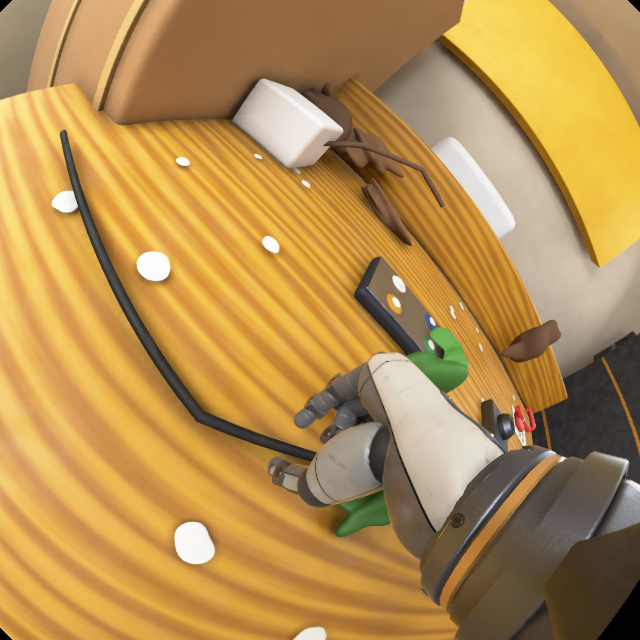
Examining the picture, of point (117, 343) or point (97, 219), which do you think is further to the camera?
point (97, 219)

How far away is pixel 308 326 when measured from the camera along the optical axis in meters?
0.30

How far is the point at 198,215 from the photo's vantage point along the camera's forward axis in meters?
0.27

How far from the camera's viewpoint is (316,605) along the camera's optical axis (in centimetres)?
13.7

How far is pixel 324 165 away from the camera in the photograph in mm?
626

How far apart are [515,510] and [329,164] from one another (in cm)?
78.2

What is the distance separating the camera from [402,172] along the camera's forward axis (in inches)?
25.85

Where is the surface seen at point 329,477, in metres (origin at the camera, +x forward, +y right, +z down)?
(0.094, 0.004, 0.063)

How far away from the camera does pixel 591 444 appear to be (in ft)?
2.52

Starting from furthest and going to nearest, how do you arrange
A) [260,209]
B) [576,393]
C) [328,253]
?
[576,393] > [328,253] > [260,209]

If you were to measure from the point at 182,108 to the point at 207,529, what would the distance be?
21.79 inches

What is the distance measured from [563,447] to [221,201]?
1.80 m

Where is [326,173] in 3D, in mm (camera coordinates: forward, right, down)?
(600, 16, -366)

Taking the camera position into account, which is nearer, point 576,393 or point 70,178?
point 70,178

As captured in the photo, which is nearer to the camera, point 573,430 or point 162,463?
point 162,463

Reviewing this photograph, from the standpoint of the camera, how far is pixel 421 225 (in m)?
0.80

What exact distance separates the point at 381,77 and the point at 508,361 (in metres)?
1.27

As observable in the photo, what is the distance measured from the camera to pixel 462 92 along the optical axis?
87.2cm

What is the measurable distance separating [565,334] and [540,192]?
1.02 meters

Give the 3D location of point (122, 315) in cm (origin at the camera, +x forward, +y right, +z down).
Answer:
(17.0, -15.4, -0.4)

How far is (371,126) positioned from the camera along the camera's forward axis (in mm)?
672

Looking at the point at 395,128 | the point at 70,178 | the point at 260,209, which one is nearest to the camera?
the point at 70,178

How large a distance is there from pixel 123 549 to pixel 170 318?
0.598 feet
